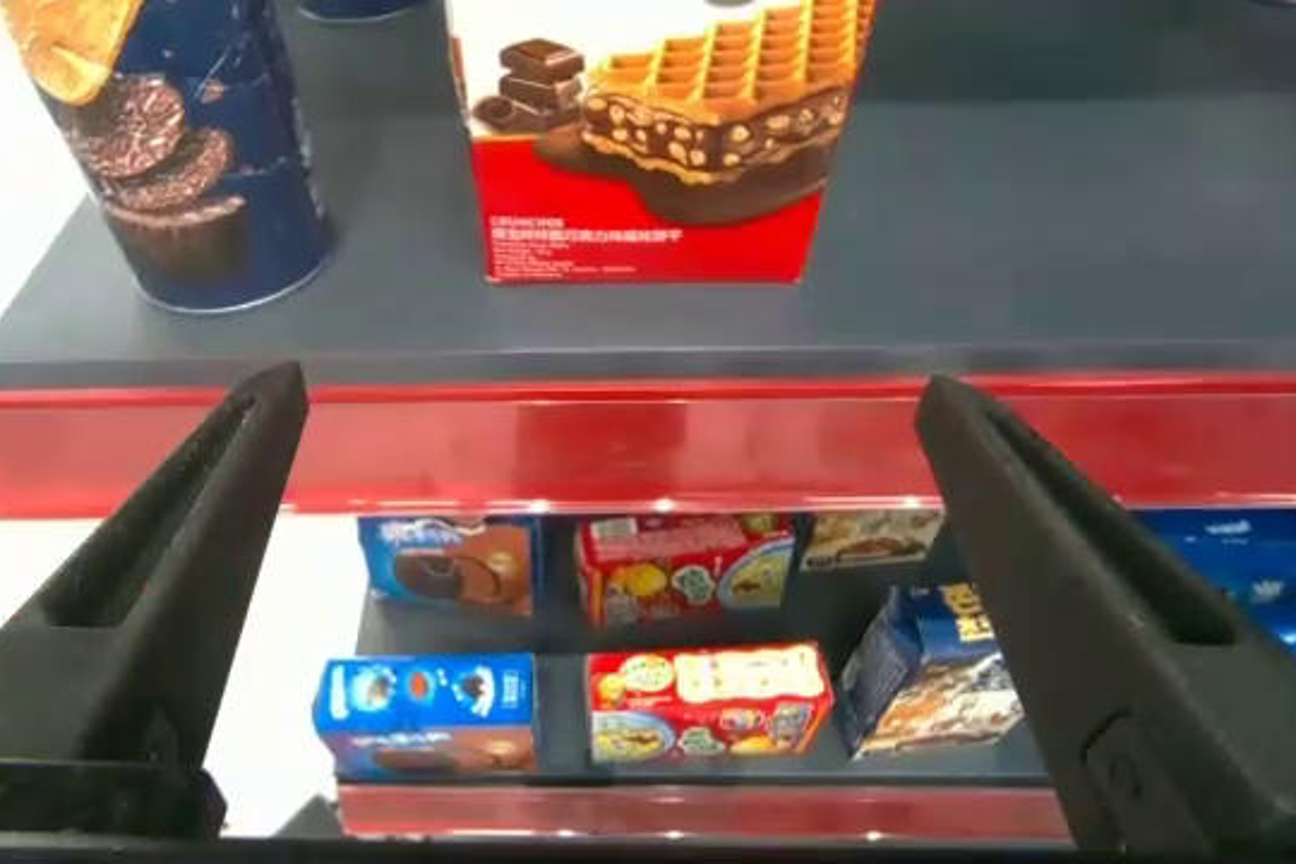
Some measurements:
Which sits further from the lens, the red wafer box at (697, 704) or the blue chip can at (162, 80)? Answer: The red wafer box.
